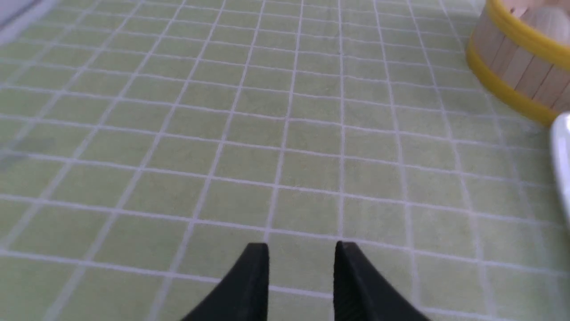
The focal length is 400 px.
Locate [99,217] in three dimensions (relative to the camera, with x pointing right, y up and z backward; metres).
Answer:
(-0.116, -0.032, -0.251)

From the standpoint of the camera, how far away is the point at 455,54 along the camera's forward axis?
459 millimetres

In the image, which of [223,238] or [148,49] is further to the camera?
[148,49]

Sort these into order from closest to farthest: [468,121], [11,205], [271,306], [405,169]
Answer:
[271,306] → [11,205] → [405,169] → [468,121]

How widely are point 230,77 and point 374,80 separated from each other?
143 mm

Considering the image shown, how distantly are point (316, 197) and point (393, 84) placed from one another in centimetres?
17.9

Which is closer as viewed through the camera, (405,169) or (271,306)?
(271,306)

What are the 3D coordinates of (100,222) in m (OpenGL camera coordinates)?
(-0.115, -0.035, -0.248)

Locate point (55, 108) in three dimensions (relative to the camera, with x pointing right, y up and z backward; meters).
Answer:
(-0.186, 0.046, -0.325)

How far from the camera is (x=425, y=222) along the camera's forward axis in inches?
11.13

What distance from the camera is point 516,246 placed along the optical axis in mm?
278

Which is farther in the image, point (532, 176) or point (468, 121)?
point (468, 121)

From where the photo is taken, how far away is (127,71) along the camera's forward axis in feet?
1.23

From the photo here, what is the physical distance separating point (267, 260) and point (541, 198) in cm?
28.8

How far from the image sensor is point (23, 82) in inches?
13.65

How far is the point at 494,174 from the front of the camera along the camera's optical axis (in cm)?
32.6

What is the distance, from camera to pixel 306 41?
0.45 m

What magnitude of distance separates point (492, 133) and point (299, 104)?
175 mm

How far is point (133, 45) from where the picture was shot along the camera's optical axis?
41.0 cm

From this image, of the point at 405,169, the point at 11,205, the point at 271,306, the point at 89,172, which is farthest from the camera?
the point at 405,169

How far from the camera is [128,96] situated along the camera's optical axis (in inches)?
13.66

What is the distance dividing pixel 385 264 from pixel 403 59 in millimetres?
264

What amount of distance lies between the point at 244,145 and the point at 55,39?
0.24 metres
